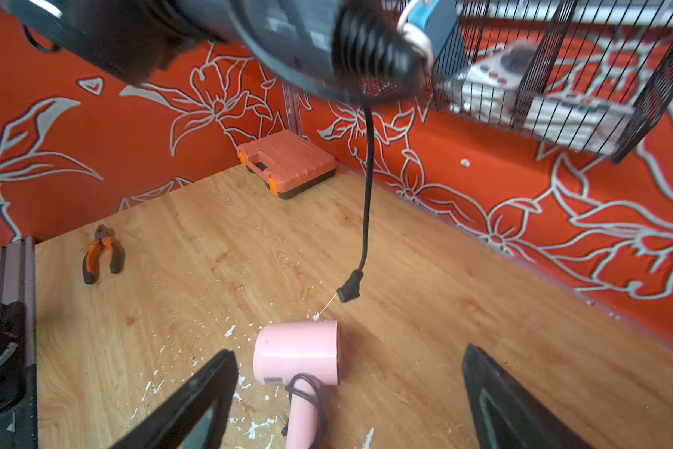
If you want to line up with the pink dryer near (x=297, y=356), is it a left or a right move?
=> left
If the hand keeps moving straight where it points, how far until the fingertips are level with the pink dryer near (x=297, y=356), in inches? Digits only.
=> 5.9
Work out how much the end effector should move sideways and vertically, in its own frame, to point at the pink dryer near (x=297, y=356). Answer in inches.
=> 2.7 to the left / 7.8 down
